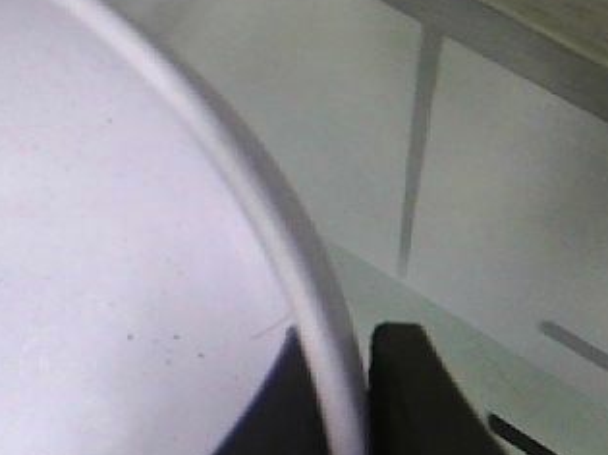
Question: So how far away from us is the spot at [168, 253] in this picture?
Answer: approx. 5.8 inches

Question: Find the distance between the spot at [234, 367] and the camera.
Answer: approx. 5.8 inches

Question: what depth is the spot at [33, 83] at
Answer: approx. 5.6 inches

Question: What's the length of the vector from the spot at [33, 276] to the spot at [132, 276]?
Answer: approx. 0.7 inches

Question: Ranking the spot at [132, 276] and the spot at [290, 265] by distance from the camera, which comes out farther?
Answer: the spot at [132, 276]

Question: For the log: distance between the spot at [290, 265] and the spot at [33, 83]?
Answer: approx. 2.5 inches

